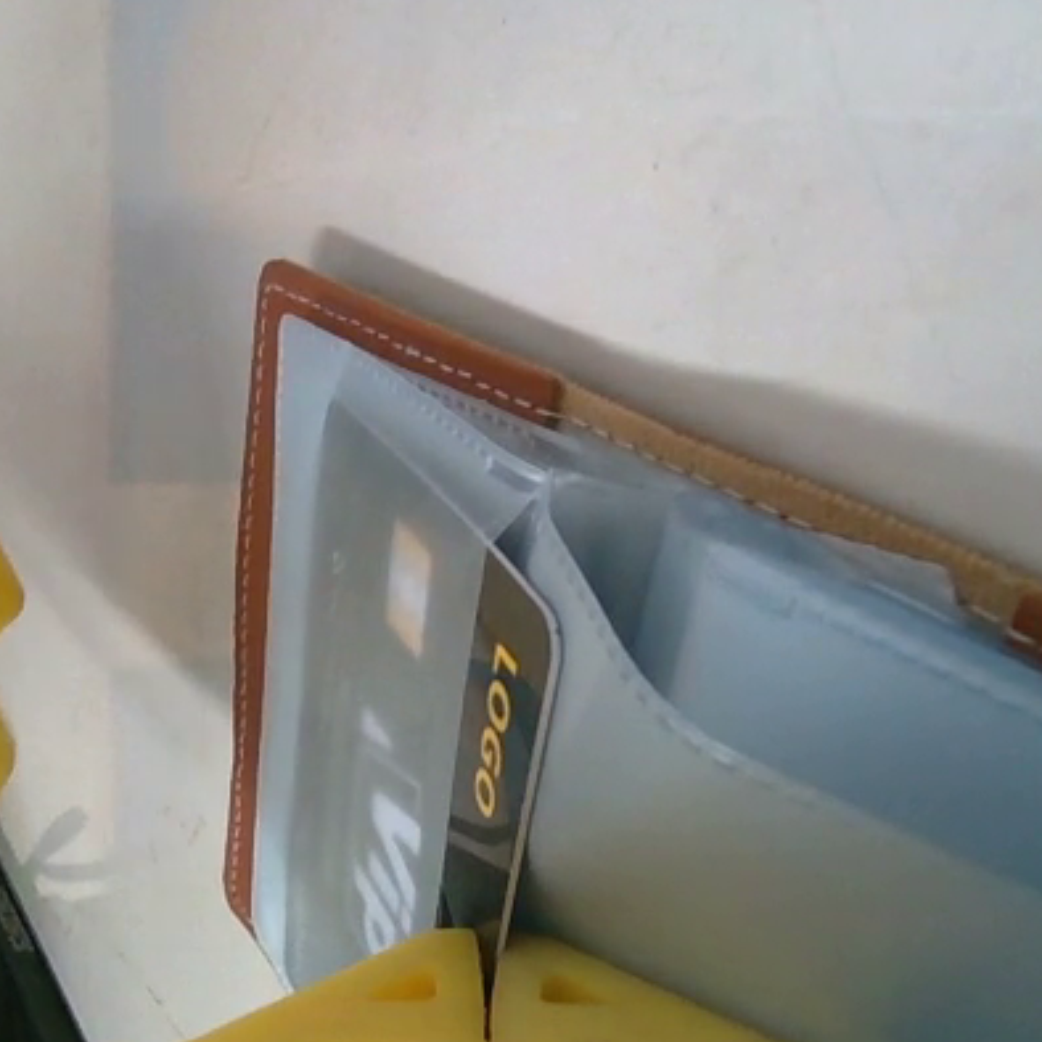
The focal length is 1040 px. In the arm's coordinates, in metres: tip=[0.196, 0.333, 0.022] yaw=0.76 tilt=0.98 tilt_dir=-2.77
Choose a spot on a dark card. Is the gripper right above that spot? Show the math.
Dark card: at (498, 749)
Spot straight below the gripper: (600, 950)
Gap right in the image ≈ 0.001 m
Gap up in the image ≈ 0.023 m
Image right, in the arm's axes = (cos(yaw), sin(yaw)) = (cos(0.76), sin(0.76)) = (0.725, 0.689)
Image up, in the arm's axes = (-sin(yaw), cos(yaw)) = (-0.689, 0.725)
Move = gap right × image right + gap up × image up = 0.001 × (0.725, 0.689) + 0.023 × (-0.689, 0.725) = (-0.015, 0.017) m
Target = tip + move = (0.196, 0.333) + (-0.015, 0.017) = (0.181, 0.350) m
Distance to move = √((-0.015)² + 0.017²) = 0.023 m
Lined up (within 0.02 m)? 0.023 ≥ 0.02, so no
